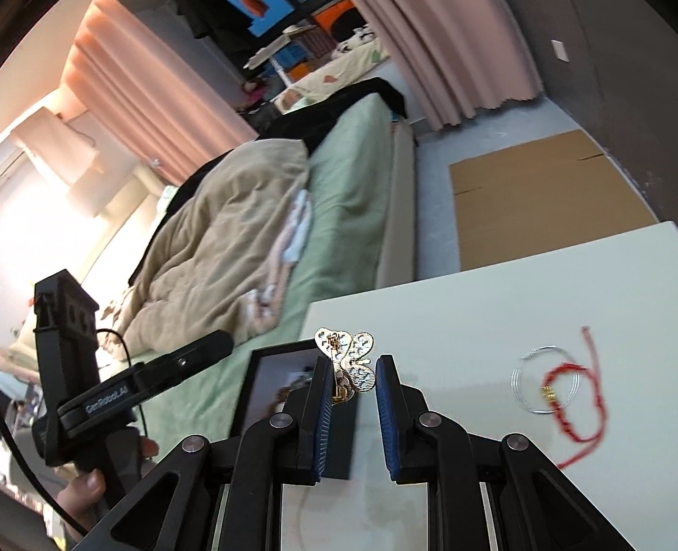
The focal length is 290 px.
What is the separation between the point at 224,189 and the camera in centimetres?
65.0

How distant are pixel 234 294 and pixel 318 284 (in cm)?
13.7

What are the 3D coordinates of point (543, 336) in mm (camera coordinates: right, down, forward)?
(157, 45, 179)

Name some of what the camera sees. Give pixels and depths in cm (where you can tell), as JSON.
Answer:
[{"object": "gold butterfly brooch", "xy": [348, 363], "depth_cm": 13.2}, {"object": "silver hoop", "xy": [543, 384]}]

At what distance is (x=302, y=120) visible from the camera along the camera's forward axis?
1.038 meters

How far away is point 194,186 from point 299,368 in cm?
73.1

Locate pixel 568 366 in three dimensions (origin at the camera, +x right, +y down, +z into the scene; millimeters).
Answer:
(164, 63, 152)

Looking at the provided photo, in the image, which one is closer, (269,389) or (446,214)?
(269,389)

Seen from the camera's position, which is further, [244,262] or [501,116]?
[501,116]

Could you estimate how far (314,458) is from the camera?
0.213ft

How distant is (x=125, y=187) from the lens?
1.843 meters

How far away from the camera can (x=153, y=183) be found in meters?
2.012

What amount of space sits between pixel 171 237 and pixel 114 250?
4.941 feet

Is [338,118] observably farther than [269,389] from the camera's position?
Yes

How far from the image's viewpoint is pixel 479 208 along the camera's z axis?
92.3cm

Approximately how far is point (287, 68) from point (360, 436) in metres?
2.131

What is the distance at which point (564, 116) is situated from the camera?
90.6 centimetres

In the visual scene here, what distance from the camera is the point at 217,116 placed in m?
1.558
